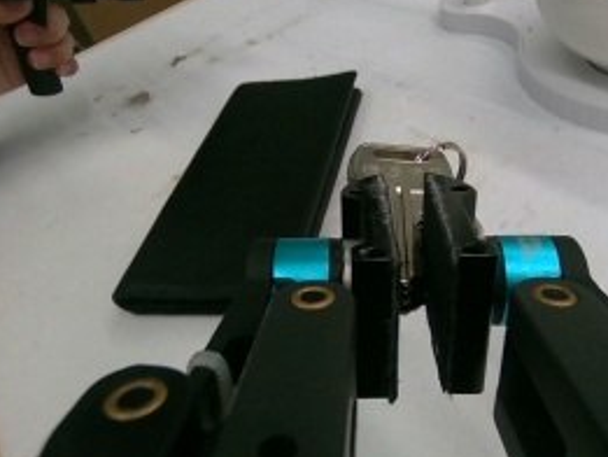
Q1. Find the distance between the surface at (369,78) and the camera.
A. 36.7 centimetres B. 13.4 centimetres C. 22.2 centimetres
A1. A. 36.7 centimetres

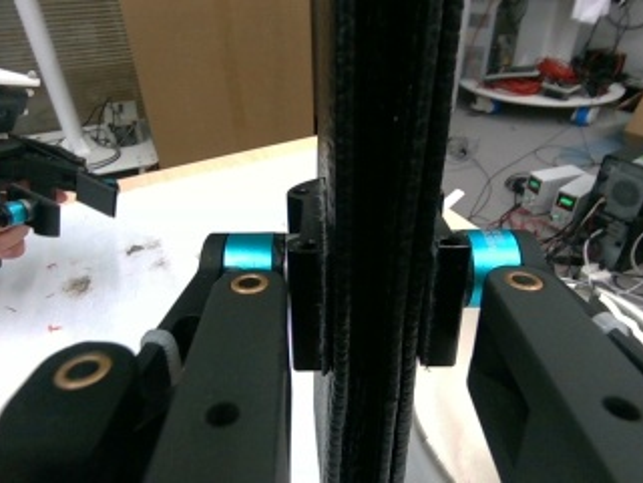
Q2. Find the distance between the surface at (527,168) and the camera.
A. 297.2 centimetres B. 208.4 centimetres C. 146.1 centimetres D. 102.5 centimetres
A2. B. 208.4 centimetres

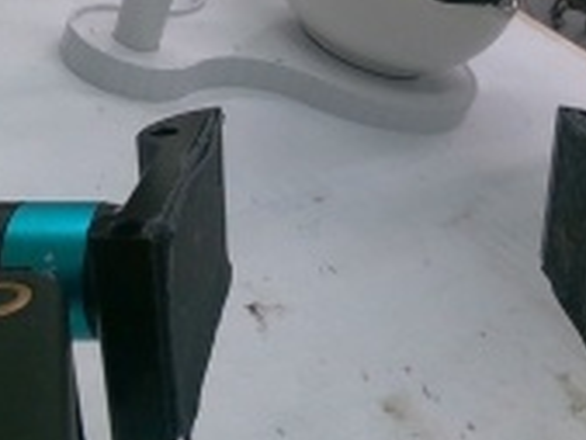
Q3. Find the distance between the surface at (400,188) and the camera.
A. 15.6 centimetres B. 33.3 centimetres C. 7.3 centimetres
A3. B. 33.3 centimetres

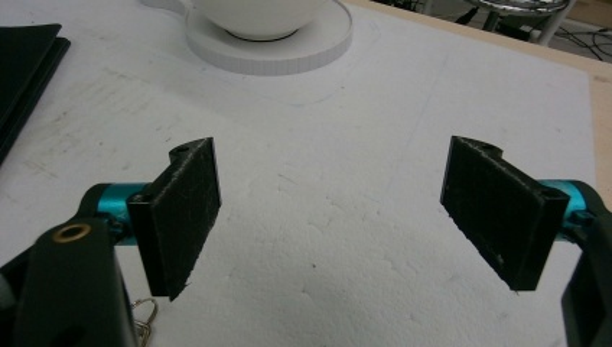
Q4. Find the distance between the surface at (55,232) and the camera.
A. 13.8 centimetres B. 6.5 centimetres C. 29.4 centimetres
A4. B. 6.5 centimetres

